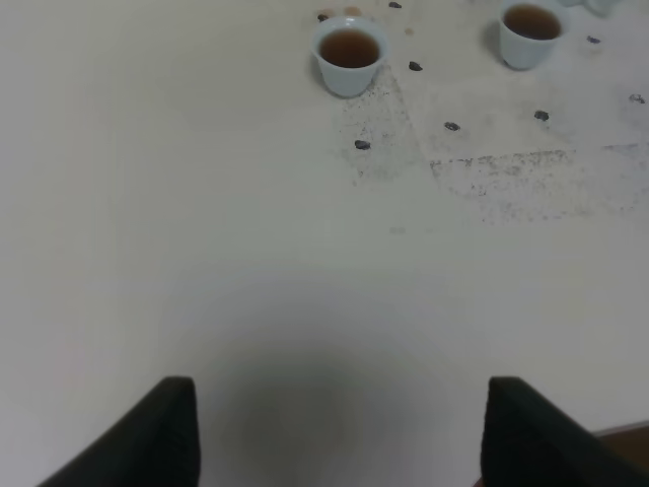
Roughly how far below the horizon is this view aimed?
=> around 57°
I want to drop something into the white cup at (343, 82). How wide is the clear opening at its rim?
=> around 4.9 cm
